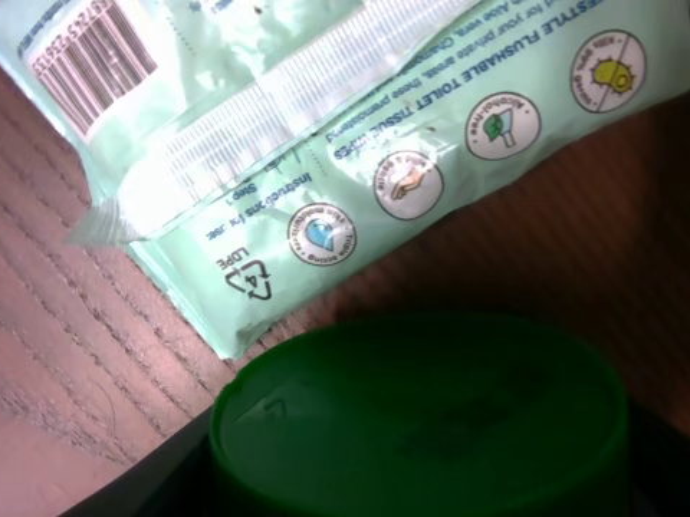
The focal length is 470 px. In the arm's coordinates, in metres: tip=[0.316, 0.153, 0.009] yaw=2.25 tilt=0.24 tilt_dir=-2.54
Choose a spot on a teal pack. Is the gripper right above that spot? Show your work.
Teal pack: pixel (276, 162)
Where the gripper would land: (408, 380)
Offset right in the image ≈ -0.024 m
Offset up in the image ≈ 0.053 m
Image right, in the arm's axes = (cos(yaw), sin(yaw)) = (cos(2.25), sin(2.25)) = (-0.628, 0.778)
Image up, in the arm's axes = (-sin(yaw), cos(yaw)) = (-0.778, -0.628)
Move = offset right * image right + offset up * image up = -0.024 * (-0.628, 0.778) + 0.053 * (-0.778, -0.628) = (-0.026, -0.052) m
Target = tip + move = (0.316, 0.153) + (-0.026, -0.052) = (0.290, 0.101) m
Length of the move = sqrt((-0.026)^2 + (-0.052)^2) = 0.058 m
Lined up (within 0.02 m)? 0.058 >= 0.02, so no
